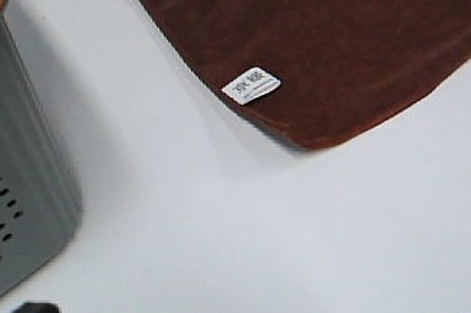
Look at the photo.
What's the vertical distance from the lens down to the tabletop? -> About 35.5 centimeters
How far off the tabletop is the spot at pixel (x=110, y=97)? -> About 0.0 centimeters
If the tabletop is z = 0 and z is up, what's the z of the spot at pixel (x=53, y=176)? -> About 5.9 centimeters
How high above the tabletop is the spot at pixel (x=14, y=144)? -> About 10.1 centimeters
